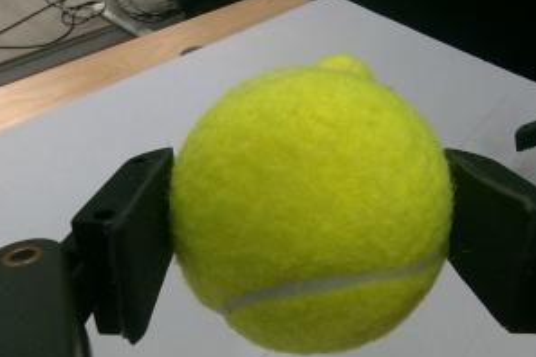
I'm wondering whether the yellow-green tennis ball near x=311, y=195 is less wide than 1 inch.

no

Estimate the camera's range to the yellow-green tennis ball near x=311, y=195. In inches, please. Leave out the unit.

3.0

